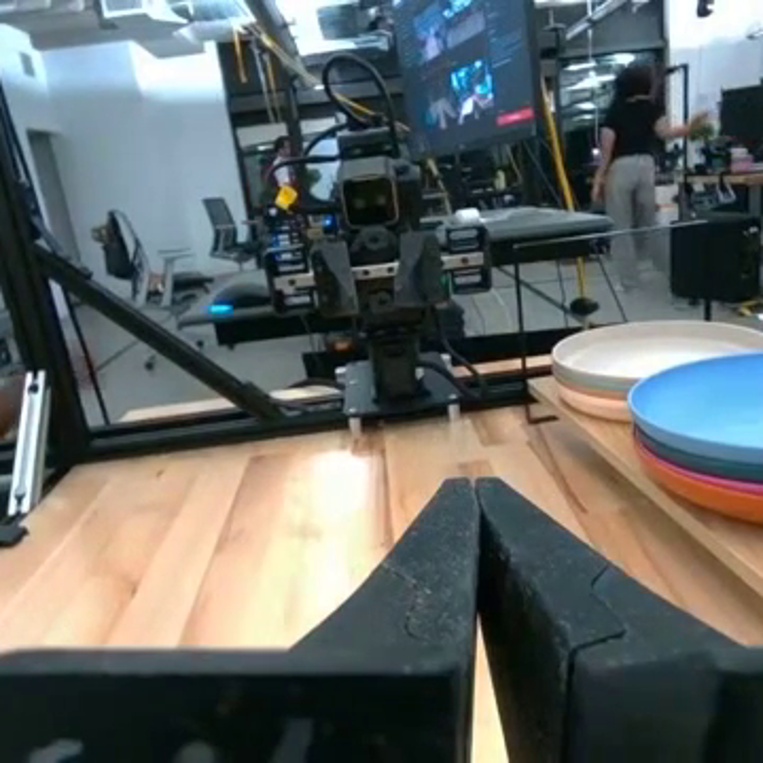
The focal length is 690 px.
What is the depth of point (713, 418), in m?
0.45
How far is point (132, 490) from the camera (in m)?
0.65
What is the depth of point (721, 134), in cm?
395.7
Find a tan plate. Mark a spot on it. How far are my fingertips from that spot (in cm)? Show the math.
Where the fingertips would meet: at (480, 503), depth: about 10.9 cm
Tan plate: at (581, 367), depth: about 61.1 cm
Forward = object depth - fingertip depth = 61.1 - 10.9 = 50.2 cm
Right of the fingertips: about 13.9 cm
Down from the fingertips: about -3.5 cm
Total distance = sqrt(forward^2 + right^2 + down^2) = sqrt(50.2^2 + 13.9^2 + (-3.5)^2) = 52.2 cm
